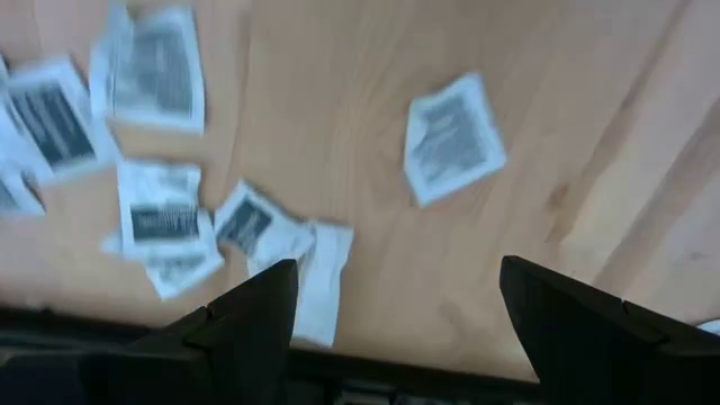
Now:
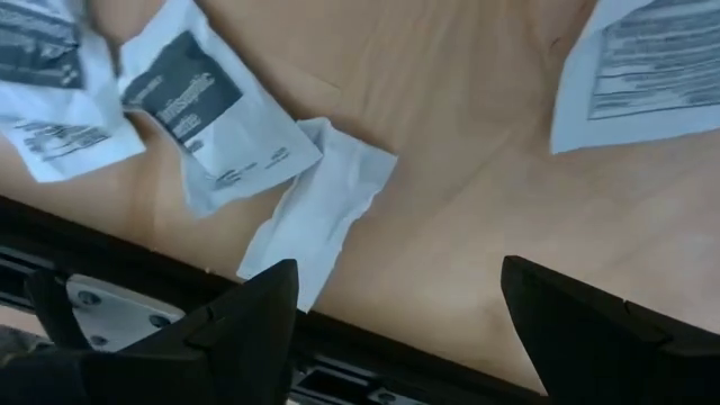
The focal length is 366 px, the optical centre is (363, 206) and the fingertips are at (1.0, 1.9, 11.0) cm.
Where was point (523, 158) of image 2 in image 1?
[410, 213]
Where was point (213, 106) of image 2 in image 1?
[259, 227]
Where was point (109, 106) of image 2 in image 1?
[210, 241]
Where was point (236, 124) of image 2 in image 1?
[272, 232]
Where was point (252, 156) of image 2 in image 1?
[282, 248]
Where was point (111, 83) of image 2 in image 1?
[211, 230]
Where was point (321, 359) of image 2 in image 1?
[347, 383]
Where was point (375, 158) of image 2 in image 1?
[342, 233]
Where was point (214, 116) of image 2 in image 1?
[260, 232]
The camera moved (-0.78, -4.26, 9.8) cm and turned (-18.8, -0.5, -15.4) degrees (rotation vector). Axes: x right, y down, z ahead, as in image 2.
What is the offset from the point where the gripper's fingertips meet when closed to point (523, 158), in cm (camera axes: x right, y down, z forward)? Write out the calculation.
In image 1: (410, 213)
Lens distortion: small
Without the rotation = (410, 213) rotated by (18.8, 0.5, 15.4) degrees = (428, 104)
Parallax in x = 428 − 523 = -95 px
Pixels from centre = 428 − 363 = 65 px
Depth = (focal length × move right − pixels from centre × move ahead) ÷ parallax = (366 × (-0.78) − 65 × 9.8) ÷ (-95) = (-285.48 − 637) ÷ (-95) = -922.48 ÷ (-95) = 9.7 cm
Right of the camera = (x − centre x) × depth ÷ focal length = (523 − 363) × 9.7 ÷ 366 = 4.2 cm
Down from the camera = (y − centre y) × depth ÷ focal length = (158 − 206) × 9.7 ÷ 366 = -1.3 cm
From the fingertips = (right, down, depth) − fingertips = (4.2, -1.3, 9.7) − (1.0, 1.9, 11.0) = (3.2, -3.2, -1.3) cm
Between the fingers? no
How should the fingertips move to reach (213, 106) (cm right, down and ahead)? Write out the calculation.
In image 1: (259, 227)
Lens distortion: small
Without the rotation = (259, 227) rotated by (18.8, 0.5, 15.4) degrees = (272, 76)
Parallax in x = 272 − 213 = 59 px
Pixels from centre = 272 − 363 = -91 px
Depth = (focal length × move right − pixels from centre × move ahead) ÷ parallax = (366 × (-0.78) − (-91) × 9.8) ÷ 59 = (-285.48 − (-891.8)) ÷ 59 = 606.32 ÷ 59 = 10.3 cm
Right of the camera = (x − centre x) × depth ÷ focal length = (213 − 363) × 10.3 ÷ 366 = -4.2 cm
Down from the camera = (y − centre y) × depth ÷ focal length = (106 − 206) × 10.3 ÷ 366 = -2.8 cm
From the fingertips = (right, down, depth) − fingertips = (-4.2, -2.8, 10.3) − (1.0, 1.9, 11.0) = (-5.2, -4.7, -0.7) cm
Between the fingers? no
